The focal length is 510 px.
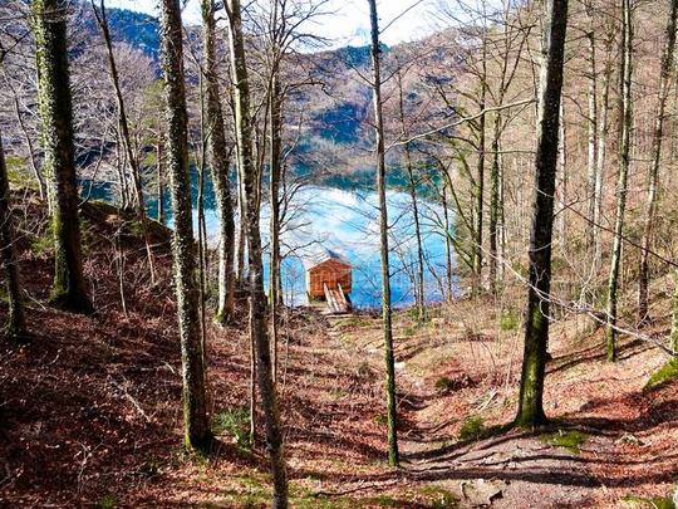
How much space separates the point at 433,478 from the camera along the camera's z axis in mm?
7457

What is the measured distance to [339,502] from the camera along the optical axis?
22.1 feet

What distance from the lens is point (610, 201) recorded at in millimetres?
21409

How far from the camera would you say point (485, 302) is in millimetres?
17160

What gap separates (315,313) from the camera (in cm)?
2539

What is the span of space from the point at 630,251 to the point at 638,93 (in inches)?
250

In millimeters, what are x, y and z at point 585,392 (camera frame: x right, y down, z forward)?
(4582, 2565, 9489)

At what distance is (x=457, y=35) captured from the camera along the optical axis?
1454 cm

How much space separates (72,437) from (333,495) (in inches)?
143

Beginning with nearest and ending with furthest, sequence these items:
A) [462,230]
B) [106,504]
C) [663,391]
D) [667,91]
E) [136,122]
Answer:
[106,504] → [663,391] → [667,91] → [136,122] → [462,230]

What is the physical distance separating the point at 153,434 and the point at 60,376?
1851 millimetres

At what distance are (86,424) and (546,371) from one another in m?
9.68

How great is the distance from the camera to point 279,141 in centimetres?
1214

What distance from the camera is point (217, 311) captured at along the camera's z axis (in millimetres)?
14931

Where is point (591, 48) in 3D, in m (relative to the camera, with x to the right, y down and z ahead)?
(5.91, -4.81, 11.94)

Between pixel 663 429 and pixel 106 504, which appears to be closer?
pixel 106 504

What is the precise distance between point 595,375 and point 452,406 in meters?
3.06

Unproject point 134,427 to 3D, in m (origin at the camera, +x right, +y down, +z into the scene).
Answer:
(-3.09, 2.62, 7.75)

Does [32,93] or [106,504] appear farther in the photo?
[32,93]

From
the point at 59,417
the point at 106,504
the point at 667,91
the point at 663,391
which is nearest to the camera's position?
the point at 106,504

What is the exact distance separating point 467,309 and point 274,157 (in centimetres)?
1108

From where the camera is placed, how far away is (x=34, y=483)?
5.90m

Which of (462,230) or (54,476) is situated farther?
(462,230)
